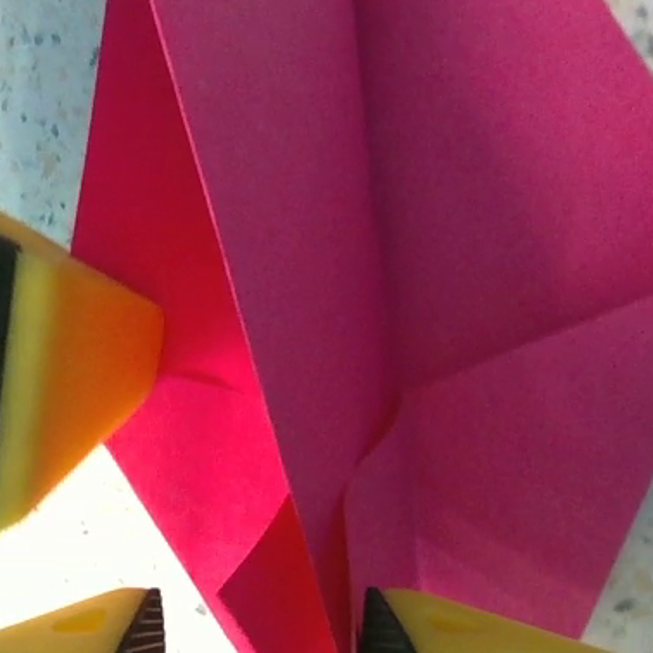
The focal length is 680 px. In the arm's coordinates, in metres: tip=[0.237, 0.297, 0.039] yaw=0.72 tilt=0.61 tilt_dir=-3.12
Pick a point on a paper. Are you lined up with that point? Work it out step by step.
Paper: pixel (436, 242)
Going straight down, the gripper lands at: (348, 549)
Gap right in the picture ≈ 0.016 m
Gap up in the picture ≈ 0.053 m
Picture right, in the arm's axes = (cos(yaw), sin(yaw)) = (cos(0.72), sin(0.72)) = (0.752, 0.659)
Picture up, in the arm's axes = (-sin(yaw), cos(yaw)) = (-0.659, 0.752)
Move = gap right · picture right + gap up · picture up = 0.016 · (0.752, 0.659) + 0.053 · (-0.659, 0.752) = (-0.023, 0.050) m
Target = tip + move = (0.237, 0.297) + (-0.023, 0.050) = (0.214, 0.347) m
Length of the move = √((-0.023)² + 0.050²) = 0.055 m
Lined up (within 0.02 m)? 0.055 ≥ 0.02, so no
